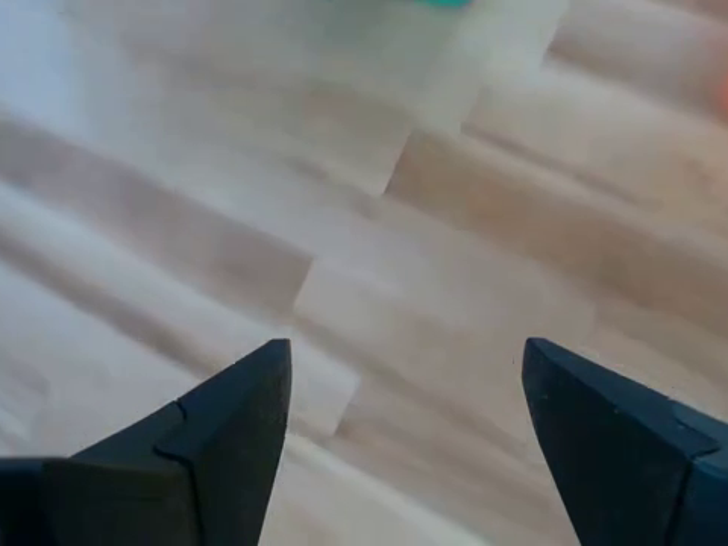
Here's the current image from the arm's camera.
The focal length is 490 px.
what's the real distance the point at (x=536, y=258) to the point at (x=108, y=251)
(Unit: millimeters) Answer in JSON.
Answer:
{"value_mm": 237}
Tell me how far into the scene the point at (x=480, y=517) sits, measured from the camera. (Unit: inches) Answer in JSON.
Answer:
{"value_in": 9.3}
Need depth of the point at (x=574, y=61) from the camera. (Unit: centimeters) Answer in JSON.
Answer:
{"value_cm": 23.7}
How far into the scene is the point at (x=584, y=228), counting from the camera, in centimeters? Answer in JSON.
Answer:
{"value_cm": 23.2}
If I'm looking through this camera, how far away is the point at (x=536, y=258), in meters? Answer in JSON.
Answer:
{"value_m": 0.236}
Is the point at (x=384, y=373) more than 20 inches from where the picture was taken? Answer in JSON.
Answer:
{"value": false}
